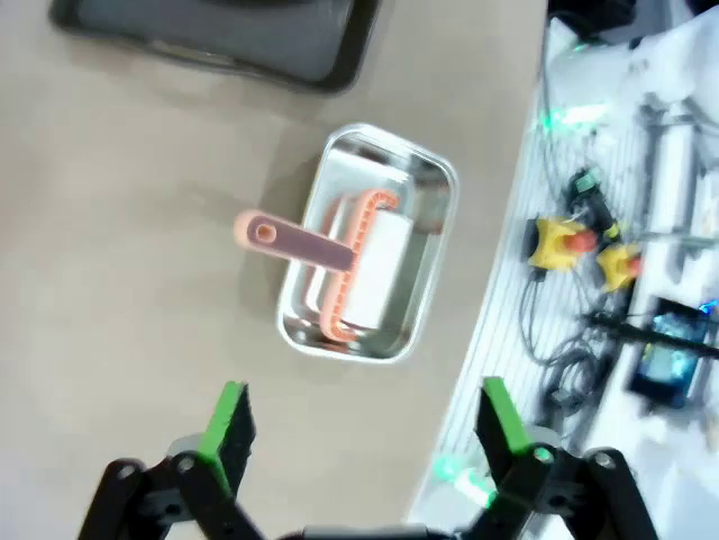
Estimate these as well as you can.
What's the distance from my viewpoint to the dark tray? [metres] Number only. 0.330
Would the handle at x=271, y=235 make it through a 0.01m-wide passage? Nope
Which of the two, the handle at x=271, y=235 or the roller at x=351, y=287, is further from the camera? roller
